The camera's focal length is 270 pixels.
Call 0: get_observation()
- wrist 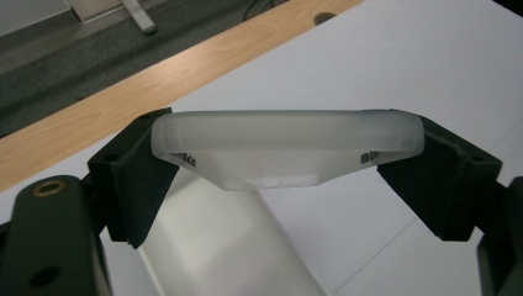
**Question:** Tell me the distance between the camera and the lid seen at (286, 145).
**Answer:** The lid seen at (286, 145) has a depth from the camera of 0.077 m.

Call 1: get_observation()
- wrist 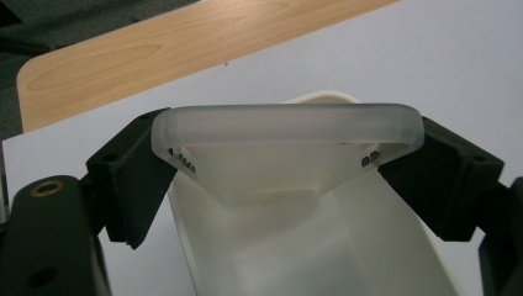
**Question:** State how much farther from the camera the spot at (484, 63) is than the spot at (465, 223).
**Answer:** Along the optical axis, the spot at (484, 63) is offset behind the spot at (465, 223) by 0.158 m.

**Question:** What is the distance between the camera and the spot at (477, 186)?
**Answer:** The spot at (477, 186) sits 0.073 m from the camera.

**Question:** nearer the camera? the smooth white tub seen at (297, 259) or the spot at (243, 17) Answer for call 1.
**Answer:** Comparing the smooth white tub seen at (297, 259) and the spot at (243, 17), the smaller distance from the camera belongs to the smooth white tub seen at (297, 259).

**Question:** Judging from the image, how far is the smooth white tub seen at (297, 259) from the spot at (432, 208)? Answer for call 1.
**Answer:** Measured in 3D, the distance from the smooth white tub seen at (297, 259) to the spot at (432, 208) is 0.124 m.

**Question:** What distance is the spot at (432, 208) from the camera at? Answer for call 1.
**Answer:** The spot at (432, 208) appears at a camera distance of 0.084 m.

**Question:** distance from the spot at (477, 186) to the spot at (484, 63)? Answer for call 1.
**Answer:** From the spot at (477, 186) to the spot at (484, 63) it is 0.232 m.

